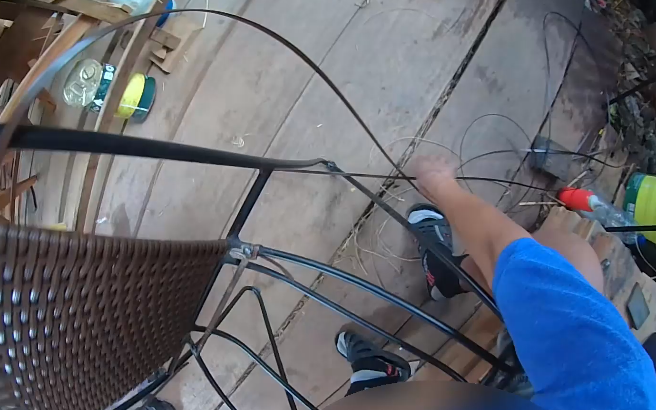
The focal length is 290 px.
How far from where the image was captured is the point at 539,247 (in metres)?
0.238

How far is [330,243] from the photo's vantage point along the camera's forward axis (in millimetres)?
765

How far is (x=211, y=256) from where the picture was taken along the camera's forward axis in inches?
11.26

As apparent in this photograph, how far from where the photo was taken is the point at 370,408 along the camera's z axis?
1.977 ft

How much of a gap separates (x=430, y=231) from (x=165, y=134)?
841 mm

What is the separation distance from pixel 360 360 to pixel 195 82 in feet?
3.084

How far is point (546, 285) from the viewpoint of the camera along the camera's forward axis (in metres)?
0.193

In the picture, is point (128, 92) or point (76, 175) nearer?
point (128, 92)

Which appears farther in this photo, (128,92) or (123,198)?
(123,198)

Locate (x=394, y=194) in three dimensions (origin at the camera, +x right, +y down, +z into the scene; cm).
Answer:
(16.7, -2.7, 72.1)

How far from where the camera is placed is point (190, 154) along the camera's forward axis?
189 mm

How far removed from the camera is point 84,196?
691 mm

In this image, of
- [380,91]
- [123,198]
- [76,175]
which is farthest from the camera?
[76,175]

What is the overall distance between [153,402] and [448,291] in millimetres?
1351

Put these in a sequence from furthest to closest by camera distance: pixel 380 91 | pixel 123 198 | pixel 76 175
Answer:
pixel 76 175 → pixel 123 198 → pixel 380 91

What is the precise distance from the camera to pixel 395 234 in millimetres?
733

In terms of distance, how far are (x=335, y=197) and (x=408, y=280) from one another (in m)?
0.290

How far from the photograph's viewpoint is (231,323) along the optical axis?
82.3 cm

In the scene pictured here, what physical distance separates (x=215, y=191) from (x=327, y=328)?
0.510 meters

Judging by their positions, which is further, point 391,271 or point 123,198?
point 123,198

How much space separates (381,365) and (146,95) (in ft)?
3.452

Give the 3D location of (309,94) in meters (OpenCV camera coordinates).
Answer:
(-0.043, -0.295, 0.736)

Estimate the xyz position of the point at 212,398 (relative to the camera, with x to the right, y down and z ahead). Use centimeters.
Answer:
(-45.4, 77.6, 92.0)
